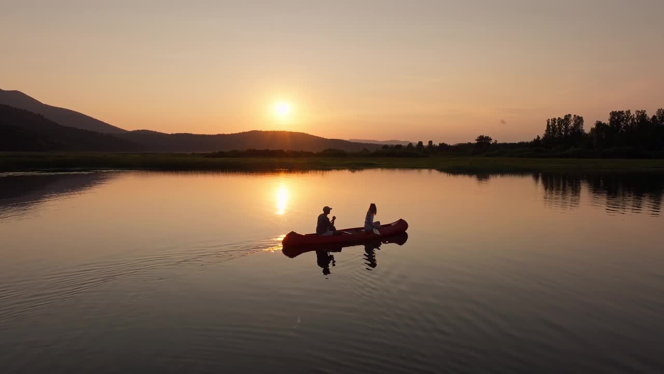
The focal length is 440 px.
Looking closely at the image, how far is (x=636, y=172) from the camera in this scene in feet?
256

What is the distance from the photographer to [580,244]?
70.3ft

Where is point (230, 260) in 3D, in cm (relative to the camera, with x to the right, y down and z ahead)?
(-428, 308, 1831)

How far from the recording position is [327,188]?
4975 cm

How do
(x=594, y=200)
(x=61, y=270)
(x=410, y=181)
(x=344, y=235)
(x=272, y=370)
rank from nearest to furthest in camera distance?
(x=272, y=370) → (x=61, y=270) → (x=344, y=235) → (x=594, y=200) → (x=410, y=181)

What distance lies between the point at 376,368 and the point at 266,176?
62.9 metres

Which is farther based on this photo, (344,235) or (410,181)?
(410,181)

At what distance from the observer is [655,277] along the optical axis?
15852mm

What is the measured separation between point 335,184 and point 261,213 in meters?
24.1

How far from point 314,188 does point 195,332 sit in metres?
39.5

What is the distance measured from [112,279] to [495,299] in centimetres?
1275

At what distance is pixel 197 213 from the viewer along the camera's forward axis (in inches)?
1220

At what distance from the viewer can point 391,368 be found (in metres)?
8.93

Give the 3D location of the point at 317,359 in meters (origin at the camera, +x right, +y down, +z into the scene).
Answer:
(-0.31, 3.70, 9.35)

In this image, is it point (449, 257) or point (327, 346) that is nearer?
point (327, 346)

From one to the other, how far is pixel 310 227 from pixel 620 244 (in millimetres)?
16333

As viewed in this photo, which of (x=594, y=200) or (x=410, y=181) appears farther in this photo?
(x=410, y=181)

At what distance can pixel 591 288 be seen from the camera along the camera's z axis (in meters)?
14.5

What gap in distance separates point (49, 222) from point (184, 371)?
23.8 meters

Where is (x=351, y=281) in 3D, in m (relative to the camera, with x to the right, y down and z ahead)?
(0.68, 3.30, 15.30)

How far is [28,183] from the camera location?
2078 inches

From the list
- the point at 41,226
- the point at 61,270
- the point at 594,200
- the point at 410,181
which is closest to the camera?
the point at 61,270

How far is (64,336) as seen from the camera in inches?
410
